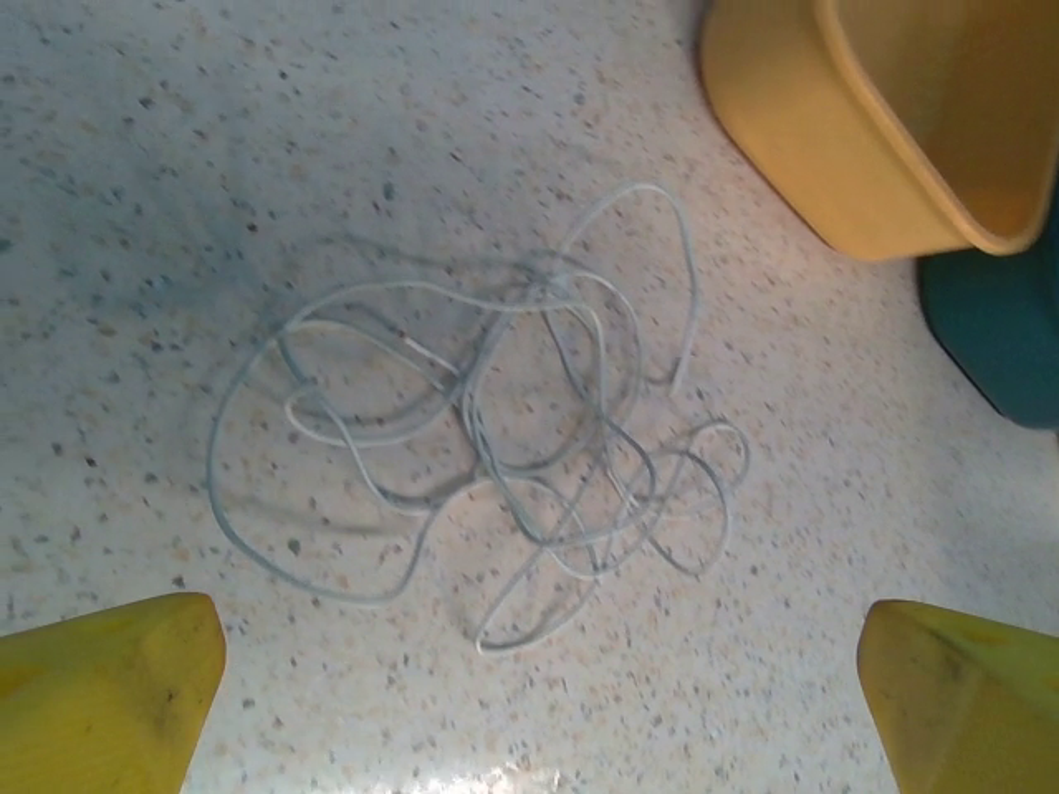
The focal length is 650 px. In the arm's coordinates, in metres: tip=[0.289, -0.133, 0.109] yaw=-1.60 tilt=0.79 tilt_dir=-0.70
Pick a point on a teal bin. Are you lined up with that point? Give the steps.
Teal bin: pixel (990, 306)
Spot straight below the gripper: (348, 557)
Error right in the picture ≈ 0.282 m
Error up in the picture ≈ 0.099 m
Picture right, in the arm's axes = (cos(yaw), sin(yaw)) = (cos(-1.60), sin(-1.60)) = (-0.029, -1.000)
Picture up, in the arm's axes = (-sin(yaw), cos(yaw)) = (1.000, -0.029)
Move = error right · picture right + error up · picture up = 0.282 · (-0.029, -1.000) + 0.099 · (1.000, -0.029) = (0.091, -0.285) m
Target = tip + move = (0.289, -0.133) + (0.091, -0.285) = (0.380, -0.418) m
Distance to move = √(0.091² + (-0.285)²) = 0.299 m
Lined up (within 0.02 m)? 0.299 ≥ 0.02, so no
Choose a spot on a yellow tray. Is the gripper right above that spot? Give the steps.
Yellow tray: pixel (962, 123)
Spot straight below the gripper: (348, 557)
Error right in the picture ≈ 0.292 m
Error up in the picture ≈ 0.198 m
Picture right, in the arm's axes = (cos(yaw), sin(yaw)) = (cos(-1.60), sin(-1.60)) = (-0.029, -1.000)
Picture up, in the arm's axes = (-sin(yaw), cos(yaw)) = (1.000, -0.029)
Move = error right · picture right + error up · picture up = 0.292 · (-0.029, -1.000) + 0.198 · (1.000, -0.029) = (0.190, -0.298) m
Target = tip + move = (0.289, -0.133) + (0.190, -0.298) = (0.479, -0.431) m
Distance to move = √(0.190² + (-0.298)²) = 0.353 m
Lined up (within 0.02 m)? 0.353 ≥ 0.02, so no
